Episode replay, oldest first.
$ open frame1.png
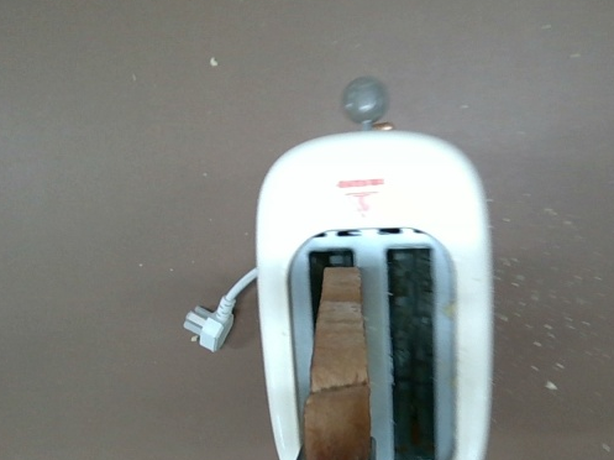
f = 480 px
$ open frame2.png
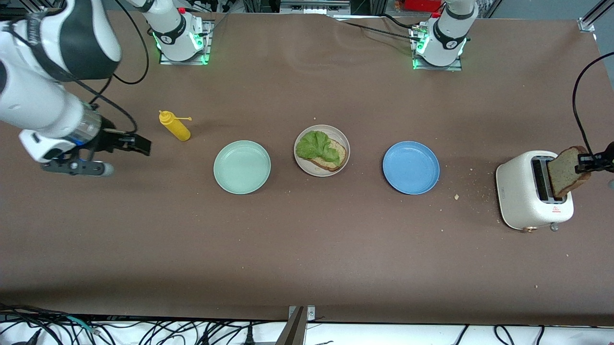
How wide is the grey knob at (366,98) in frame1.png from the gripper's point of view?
Probably around 2.6 cm.
